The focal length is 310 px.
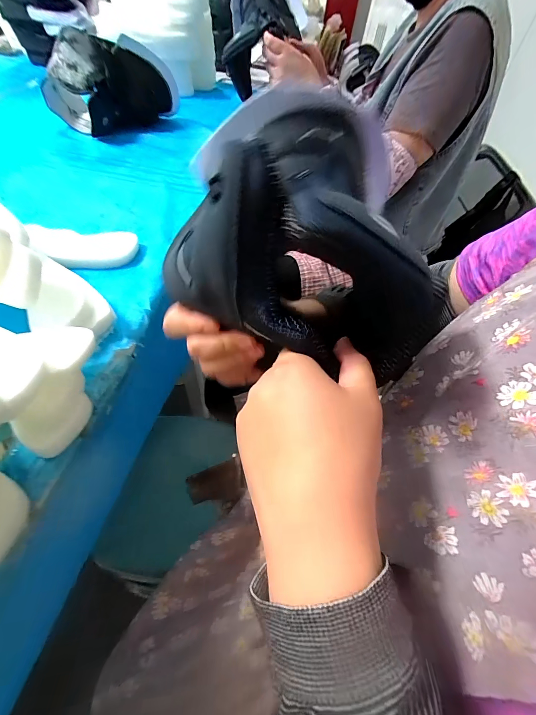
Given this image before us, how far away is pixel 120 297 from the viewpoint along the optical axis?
43.0 centimetres

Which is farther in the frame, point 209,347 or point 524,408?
point 209,347

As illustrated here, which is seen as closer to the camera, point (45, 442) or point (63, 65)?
point (45, 442)

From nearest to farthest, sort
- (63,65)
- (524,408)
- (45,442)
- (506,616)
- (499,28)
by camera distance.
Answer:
(506,616) → (524,408) → (45,442) → (499,28) → (63,65)

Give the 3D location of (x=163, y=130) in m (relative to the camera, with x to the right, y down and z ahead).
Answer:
(-0.278, -0.605, 0.819)

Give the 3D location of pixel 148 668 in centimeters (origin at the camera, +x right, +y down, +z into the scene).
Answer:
(-15.0, 39.1, 38.6)

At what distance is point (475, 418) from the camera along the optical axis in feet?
0.624

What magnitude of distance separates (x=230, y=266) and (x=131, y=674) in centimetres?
52.5

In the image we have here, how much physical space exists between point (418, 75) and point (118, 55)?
0.631 metres

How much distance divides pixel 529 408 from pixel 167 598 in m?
0.519

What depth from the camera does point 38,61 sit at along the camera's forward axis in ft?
3.316

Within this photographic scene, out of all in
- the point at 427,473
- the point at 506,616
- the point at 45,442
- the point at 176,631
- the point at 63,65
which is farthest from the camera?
the point at 63,65

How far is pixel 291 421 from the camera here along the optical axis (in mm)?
151

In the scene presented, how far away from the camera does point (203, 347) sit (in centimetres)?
23.3

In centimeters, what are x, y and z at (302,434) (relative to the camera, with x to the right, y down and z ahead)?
(1.7, 3.7, 14.7)

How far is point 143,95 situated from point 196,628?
3.558 feet

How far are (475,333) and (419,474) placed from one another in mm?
110

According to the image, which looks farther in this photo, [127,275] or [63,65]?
[63,65]

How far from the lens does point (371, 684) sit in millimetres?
110

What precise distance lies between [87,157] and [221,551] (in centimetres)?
82.6

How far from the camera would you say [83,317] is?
362 millimetres

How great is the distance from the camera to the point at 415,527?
0.201m

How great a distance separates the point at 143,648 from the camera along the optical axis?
40.5 centimetres
